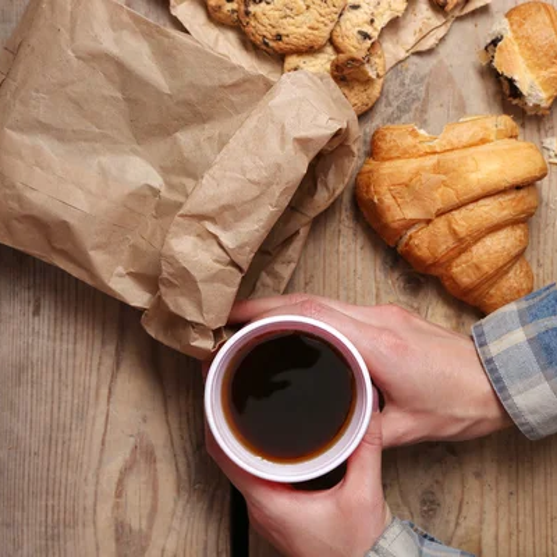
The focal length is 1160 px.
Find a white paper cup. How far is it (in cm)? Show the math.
Position in the image: (316, 460)
Endpoints: (227, 341), (346, 460)
Size in the image = sqrt((346 - 227)^2 + (460 - 341)^2) = 168 px
Real size ≈ 8.3 cm
Distance = focal length * real size / size in the image = 1160 * 8.3 / 168 = 57.3 cm
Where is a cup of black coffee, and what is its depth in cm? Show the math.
Position in the image: (288, 398)
Endpoints: (205, 385), (371, 411)
Size in the image = sqrt((371 - 205)^2 + (411 - 385)^2) = 168 px
Real size ≈ 8.5 cm
Distance = focal length * real size / size in the image = 1160 * 8.5 / 168 = 58.7 cm
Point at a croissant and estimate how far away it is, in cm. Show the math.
Position in the image: (457, 204)
Endpoints: (389, 126), (532, 288)
Size in the image = sqrt((532 - 389)^2 + (288 - 126)^2) = 216 px
Real size ≈ 11.6 cm
Distance = focal length * real size / size in the image = 1160 * 11.6 / 216 = 62.3 cm
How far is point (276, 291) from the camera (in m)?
0.632
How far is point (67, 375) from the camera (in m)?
0.651
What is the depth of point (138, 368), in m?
0.650
